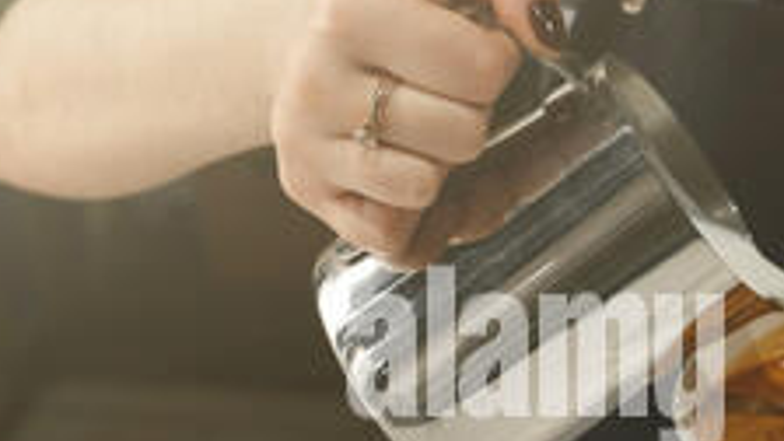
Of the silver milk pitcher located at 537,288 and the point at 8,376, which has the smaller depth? The silver milk pitcher located at 537,288
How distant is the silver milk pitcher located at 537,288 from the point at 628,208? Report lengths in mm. 32 mm
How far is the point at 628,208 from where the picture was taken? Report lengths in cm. 57 cm
